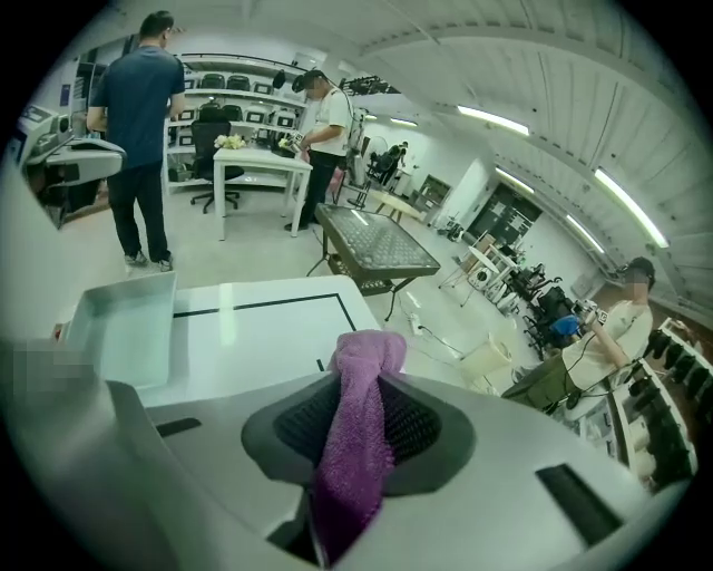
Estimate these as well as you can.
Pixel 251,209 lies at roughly 6.2 feet from the camera.
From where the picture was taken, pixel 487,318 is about 7.4 feet away.
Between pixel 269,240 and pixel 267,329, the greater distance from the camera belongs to pixel 269,240.
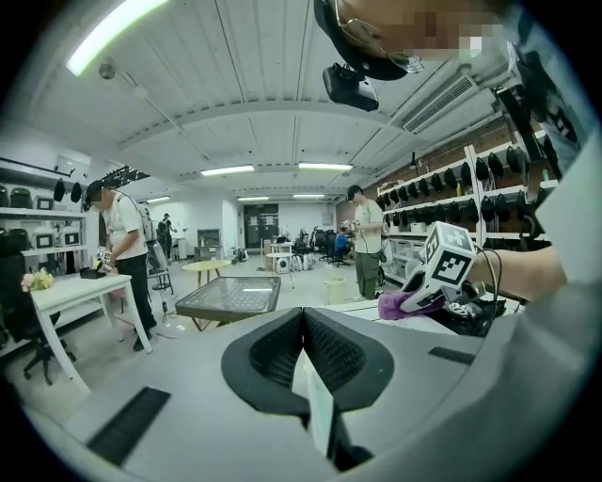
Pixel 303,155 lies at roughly 10.4 feet from the camera.
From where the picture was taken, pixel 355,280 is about 9.8 feet away.
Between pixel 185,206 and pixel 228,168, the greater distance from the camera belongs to pixel 185,206.
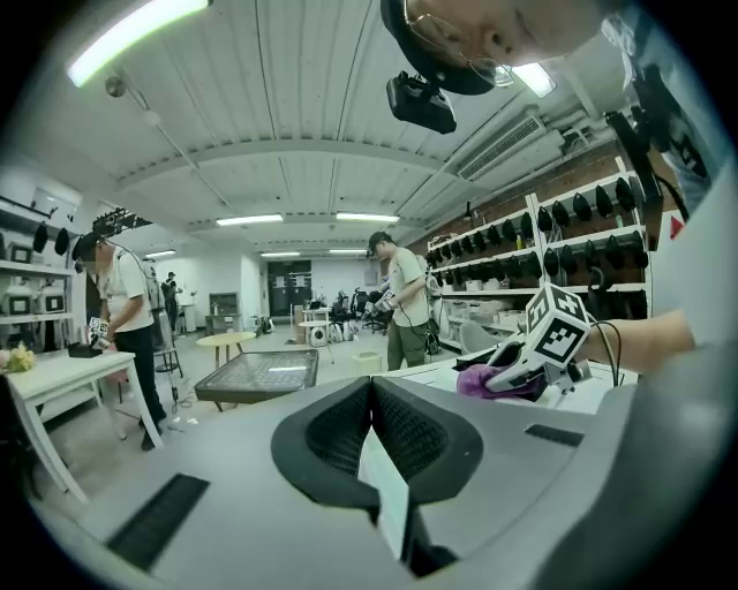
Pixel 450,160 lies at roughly 6.0 feet from the camera.
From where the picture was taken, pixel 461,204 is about 10.0 feet away.
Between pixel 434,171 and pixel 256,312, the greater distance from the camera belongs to pixel 256,312.
